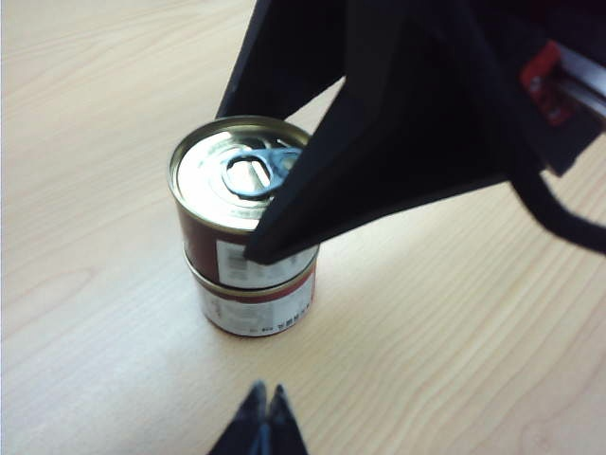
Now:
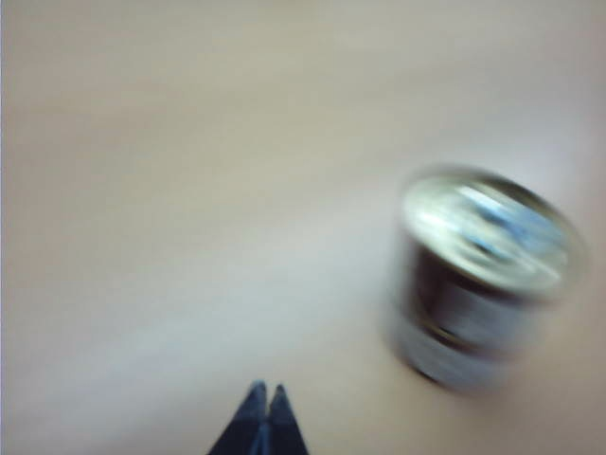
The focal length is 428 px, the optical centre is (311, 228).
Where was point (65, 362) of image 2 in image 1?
out of view
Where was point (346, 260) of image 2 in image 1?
[172, 228]
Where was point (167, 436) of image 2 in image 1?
out of view
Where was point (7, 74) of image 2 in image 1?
out of view
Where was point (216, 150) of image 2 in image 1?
[21, 135]
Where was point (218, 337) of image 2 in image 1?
[23, 340]
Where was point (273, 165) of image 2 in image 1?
[89, 141]
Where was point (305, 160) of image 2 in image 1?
[126, 130]
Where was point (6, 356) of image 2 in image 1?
out of view
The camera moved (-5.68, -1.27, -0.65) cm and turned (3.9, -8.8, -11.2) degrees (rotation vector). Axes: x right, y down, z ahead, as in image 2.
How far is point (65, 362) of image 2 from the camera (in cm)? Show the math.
Same point in image 1: out of view, so can't triangulate
Estimated depth ~ 19.0 cm
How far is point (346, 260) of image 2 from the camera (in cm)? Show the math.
Same point in image 1: (172, 228)
Lens distortion: small
With the camera's turn undone = (172, 228) rotated by (-3.9, 8.8, 11.2) degrees = (241, 237)
Disparity in x = 241 - 346 = -105 px
Pixels from centre = 241 - 311 = -70 px
Depth = (focal length * move right - pixels from centre * move ahead) / disparity = (428 * (-5.68) - (-70) * (-0.65)) / (-105) = (-2431.04 - 45.5) / (-105) = -2476.54 / (-105) = 23.6 cm
